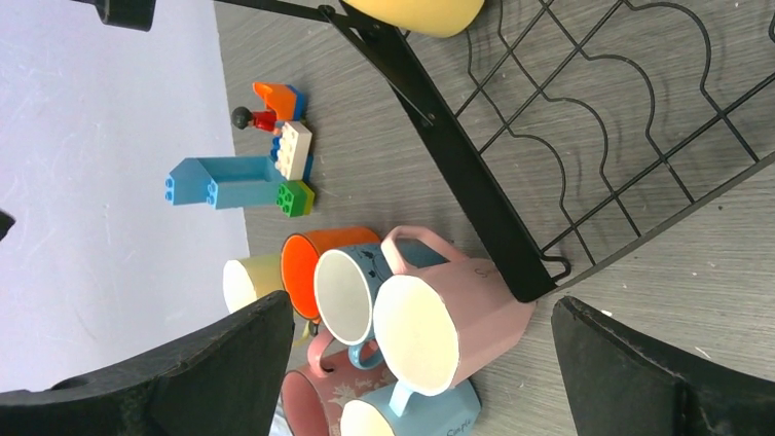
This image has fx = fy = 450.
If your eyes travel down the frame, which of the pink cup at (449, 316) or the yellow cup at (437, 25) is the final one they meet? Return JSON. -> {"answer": "the pink cup"}
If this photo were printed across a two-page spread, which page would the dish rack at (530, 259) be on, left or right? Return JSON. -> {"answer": "right"}
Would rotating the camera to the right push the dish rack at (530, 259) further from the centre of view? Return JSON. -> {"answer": "no"}
